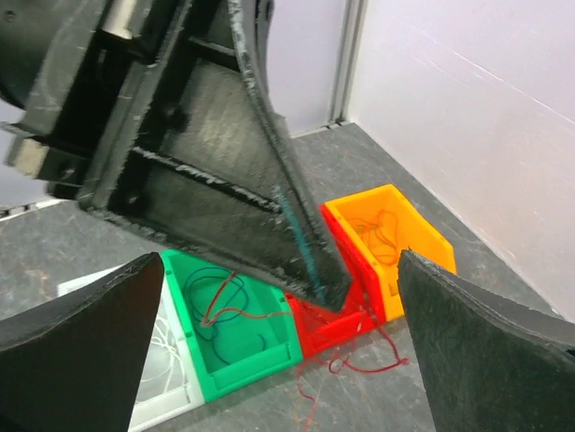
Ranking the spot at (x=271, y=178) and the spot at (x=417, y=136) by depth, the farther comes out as the spot at (x=417, y=136).
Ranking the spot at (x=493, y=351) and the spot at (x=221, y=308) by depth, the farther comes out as the spot at (x=221, y=308).
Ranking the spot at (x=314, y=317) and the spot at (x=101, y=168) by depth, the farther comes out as the spot at (x=314, y=317).
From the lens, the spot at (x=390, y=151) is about 32.4 in away.
